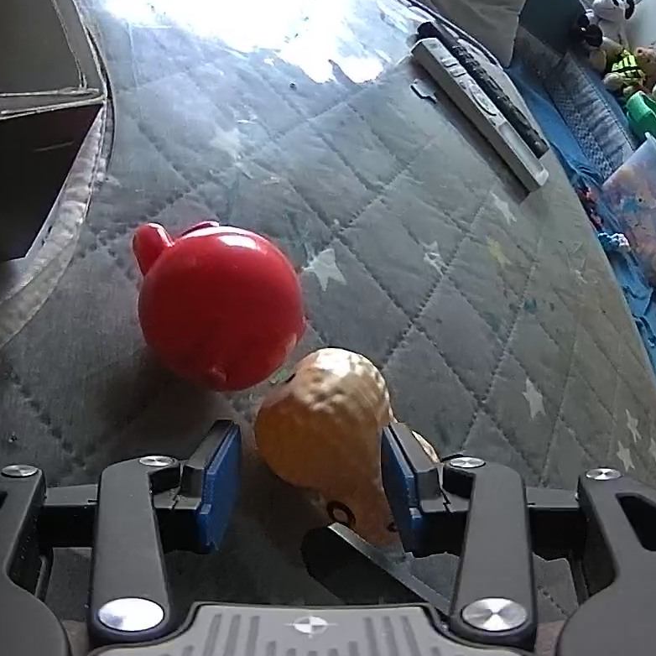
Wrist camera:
Query: Consider the cardboard box at (15, 108). Is the tan peanut-shaped toy at (326, 435) to its right or its left in the image?
Result: Right
Query: In which direction, left or right, would the red round toy at (220, 308) need to slide to be horizontally centred in this wrist-camera image?
Result: Right
Query: Compared with 9 cm, is the red round toy at (220, 308) wider?
Result: No
Query: In the frame, which way do you look from the red round toy at (220, 308) to find the cardboard box at (15, 108): down or up?
Result: Up
Query: To reach the red round toy at (220, 308) in this image, which way should the tan peanut-shaped toy at (326, 435) go vertically?
Result: Up
